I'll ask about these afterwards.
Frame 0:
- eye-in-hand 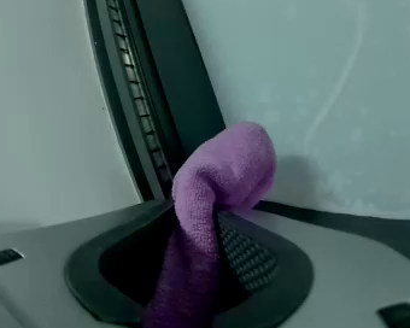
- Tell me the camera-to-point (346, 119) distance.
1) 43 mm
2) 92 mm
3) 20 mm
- 2
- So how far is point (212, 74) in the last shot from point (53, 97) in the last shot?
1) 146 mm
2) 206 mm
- 2
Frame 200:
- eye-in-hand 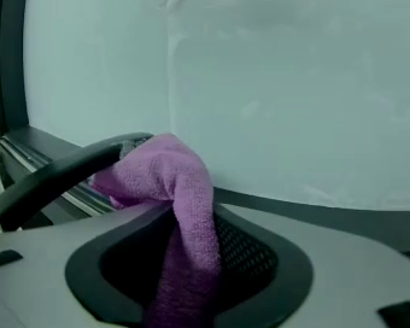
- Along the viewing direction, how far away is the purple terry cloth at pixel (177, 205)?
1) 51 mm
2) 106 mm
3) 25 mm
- 2
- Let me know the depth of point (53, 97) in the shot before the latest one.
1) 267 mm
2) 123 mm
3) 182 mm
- 3
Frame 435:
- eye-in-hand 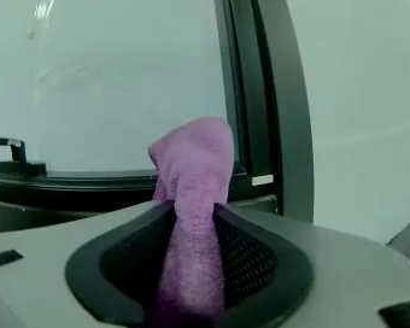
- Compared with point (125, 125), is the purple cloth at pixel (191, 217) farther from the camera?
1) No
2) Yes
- 1
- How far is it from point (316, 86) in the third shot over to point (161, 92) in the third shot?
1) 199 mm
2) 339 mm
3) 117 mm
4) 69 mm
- 2
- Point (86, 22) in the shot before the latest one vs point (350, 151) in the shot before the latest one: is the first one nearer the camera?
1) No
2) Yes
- 1
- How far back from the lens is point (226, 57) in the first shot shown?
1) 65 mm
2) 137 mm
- 2
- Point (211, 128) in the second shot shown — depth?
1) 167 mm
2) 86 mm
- 1
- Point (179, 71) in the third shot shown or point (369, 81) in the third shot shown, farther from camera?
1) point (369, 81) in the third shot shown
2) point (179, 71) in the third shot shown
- 1
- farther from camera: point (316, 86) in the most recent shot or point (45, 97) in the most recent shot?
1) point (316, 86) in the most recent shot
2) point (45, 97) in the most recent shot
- 1
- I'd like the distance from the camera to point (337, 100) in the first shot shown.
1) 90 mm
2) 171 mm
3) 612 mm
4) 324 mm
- 1
